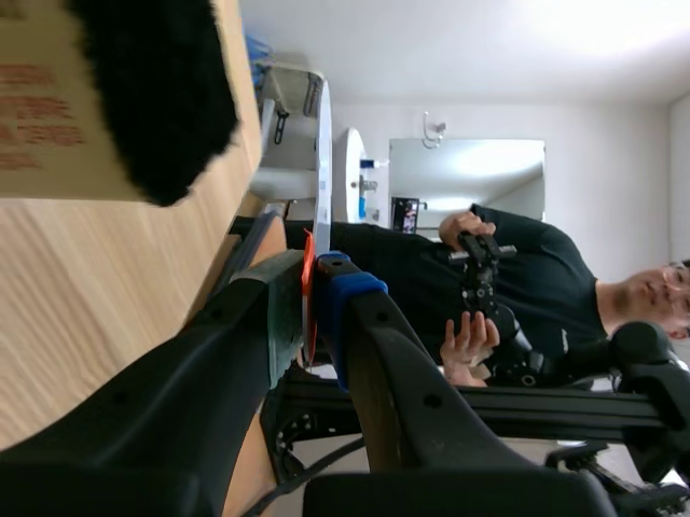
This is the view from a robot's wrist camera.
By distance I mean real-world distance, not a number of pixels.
distance point (293, 346) to point (41, 42): 0.11 m
depth reading for point (376, 79): 2.18 m
additional distance point (632, 153) beyond point (215, 417): 2.20 m
point (623, 156) depth from viewpoint: 2.28 m
shallower of point (293, 346) and point (584, 242): point (293, 346)
est. distance point (623, 156) to point (584, 242): 0.51 m
point (632, 153) to point (215, 417) dist: 2.76 m
depth of point (41, 42): 0.12 m
